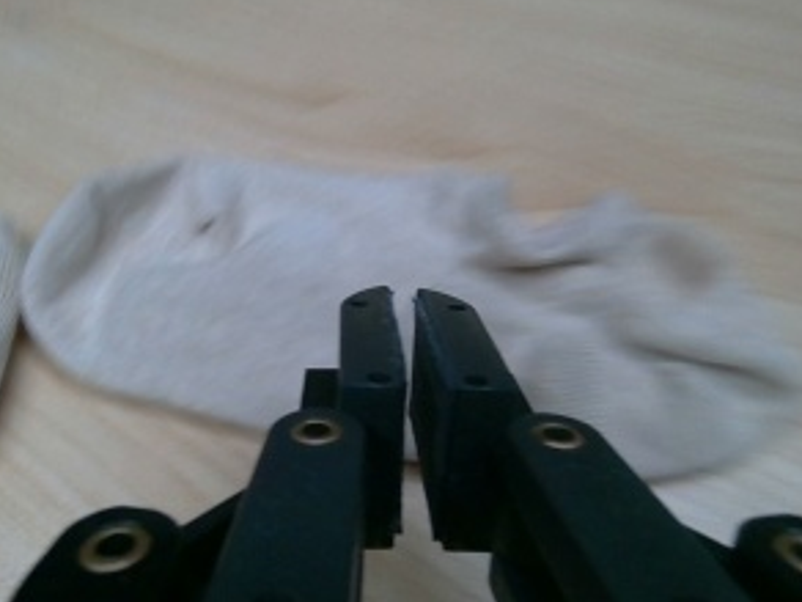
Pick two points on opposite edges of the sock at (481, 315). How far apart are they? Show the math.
Actual size ≈ 18.2 cm
Edge pixels: (31, 258), (788, 355)
Apparent size = √((788 - 31)² + (355 - 258)²) = 763 px
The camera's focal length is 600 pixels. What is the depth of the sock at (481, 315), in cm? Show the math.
Distance = focal length × actual size / apparent size = 600 × 18.2 / 763 = 14.3 cm
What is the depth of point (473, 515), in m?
0.077
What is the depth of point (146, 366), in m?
0.141
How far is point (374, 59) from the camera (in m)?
0.199
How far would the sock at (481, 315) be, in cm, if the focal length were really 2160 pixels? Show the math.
Distance = focal length × actual size / apparent size = 2160 × 18.2 / 763 = 51.5 cm
